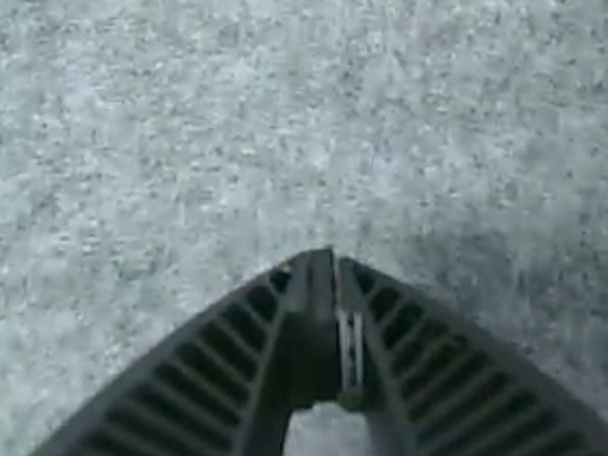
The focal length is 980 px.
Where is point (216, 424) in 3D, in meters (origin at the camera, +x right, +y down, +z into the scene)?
(-0.009, 0.019, 0.101)

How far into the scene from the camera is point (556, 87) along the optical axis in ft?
0.59

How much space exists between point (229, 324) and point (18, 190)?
3.23 inches

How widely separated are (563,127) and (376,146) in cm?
3.5

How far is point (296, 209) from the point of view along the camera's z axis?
178 millimetres

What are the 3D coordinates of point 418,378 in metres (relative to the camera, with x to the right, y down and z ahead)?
(0.012, 0.016, 0.106)

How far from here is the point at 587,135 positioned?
0.18 m

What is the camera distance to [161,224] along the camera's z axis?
0.18 meters

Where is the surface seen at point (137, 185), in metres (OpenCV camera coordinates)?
(-0.030, -0.008, 0.183)

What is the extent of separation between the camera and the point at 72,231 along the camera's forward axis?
18.2cm

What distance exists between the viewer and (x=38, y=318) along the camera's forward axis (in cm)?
17.8

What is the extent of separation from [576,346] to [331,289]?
5.9cm

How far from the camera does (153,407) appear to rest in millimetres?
104

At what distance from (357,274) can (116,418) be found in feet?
0.12

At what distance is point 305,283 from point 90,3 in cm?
9.8

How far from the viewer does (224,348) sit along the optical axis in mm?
115

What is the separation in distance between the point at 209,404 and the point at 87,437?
1.3 cm

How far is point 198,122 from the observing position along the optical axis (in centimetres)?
18.6
